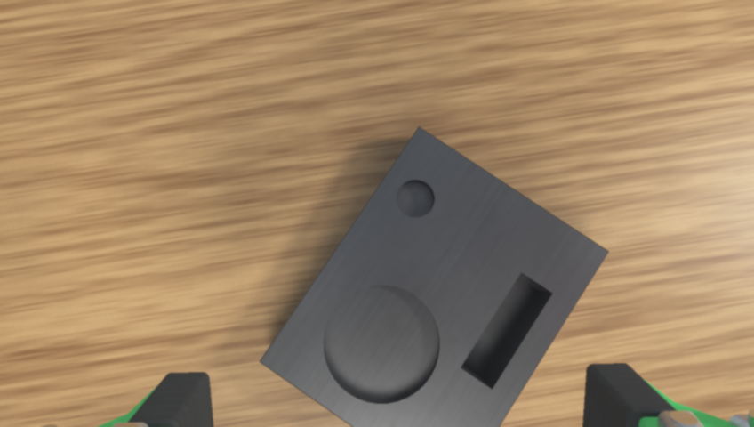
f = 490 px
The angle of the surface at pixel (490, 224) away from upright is 90°.
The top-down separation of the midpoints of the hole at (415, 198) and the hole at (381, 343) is 2.1 in.
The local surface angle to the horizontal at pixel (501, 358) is 89°.
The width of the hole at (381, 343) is 1.7 in.
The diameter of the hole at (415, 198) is 0.6 in.
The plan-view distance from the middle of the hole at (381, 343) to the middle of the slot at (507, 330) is 1.8 in.
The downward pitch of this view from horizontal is 85°.
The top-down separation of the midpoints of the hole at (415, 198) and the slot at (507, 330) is 2.3 in.
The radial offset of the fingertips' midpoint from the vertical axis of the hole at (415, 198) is 2.4 in.
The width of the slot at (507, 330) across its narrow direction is 0.5 in.
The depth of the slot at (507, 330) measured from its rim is 0.6 in.
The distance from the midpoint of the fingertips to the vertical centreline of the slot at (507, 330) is 1.7 in.
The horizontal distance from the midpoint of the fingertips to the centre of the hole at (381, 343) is 0.3 in.
